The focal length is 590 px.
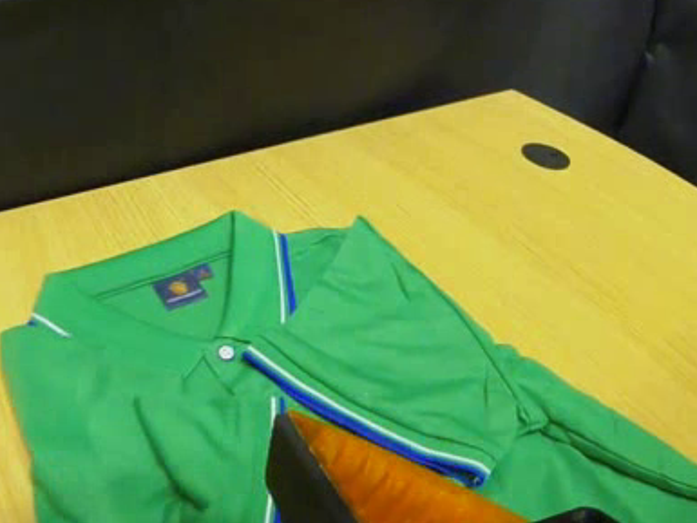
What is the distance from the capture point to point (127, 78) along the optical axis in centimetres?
36.7

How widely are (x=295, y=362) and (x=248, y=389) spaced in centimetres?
2.9

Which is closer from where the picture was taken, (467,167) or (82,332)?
(82,332)

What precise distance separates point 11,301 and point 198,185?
177mm

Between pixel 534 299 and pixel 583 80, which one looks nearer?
pixel 534 299

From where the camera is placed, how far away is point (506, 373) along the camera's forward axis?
318 mm

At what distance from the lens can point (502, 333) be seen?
341 millimetres

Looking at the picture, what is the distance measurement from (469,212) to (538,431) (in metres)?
0.212

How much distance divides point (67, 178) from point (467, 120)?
15.71 inches

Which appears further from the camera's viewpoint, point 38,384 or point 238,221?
point 238,221

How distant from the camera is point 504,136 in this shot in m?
0.565

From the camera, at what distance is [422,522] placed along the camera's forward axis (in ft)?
0.348

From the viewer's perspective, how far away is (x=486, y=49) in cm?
59.2

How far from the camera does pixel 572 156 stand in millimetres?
547

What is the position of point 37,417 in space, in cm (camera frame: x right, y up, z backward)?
(-14.5, -9.2, -24.6)

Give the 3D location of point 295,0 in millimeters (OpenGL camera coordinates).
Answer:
(-28, 228, -412)

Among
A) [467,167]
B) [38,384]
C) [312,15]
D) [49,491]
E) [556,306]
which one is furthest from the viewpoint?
[467,167]

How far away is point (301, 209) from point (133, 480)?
24.8 centimetres

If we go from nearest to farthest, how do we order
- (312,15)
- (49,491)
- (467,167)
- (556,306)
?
(49,491), (556,306), (312,15), (467,167)

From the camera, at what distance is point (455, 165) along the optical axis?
50.9 cm

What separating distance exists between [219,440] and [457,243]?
0.227 meters

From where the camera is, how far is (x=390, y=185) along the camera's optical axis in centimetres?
46.3

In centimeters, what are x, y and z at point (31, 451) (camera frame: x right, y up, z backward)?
(-13.9, -10.7, -23.0)
